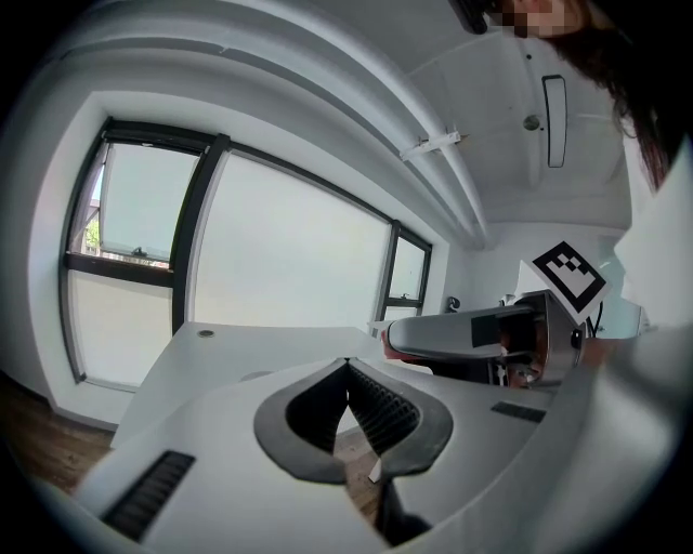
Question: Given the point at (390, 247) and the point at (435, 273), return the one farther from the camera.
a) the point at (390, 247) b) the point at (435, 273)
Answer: b)

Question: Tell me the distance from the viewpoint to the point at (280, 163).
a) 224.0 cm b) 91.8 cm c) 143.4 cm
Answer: b)

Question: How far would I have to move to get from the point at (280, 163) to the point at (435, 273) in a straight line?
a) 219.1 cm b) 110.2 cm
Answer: a)

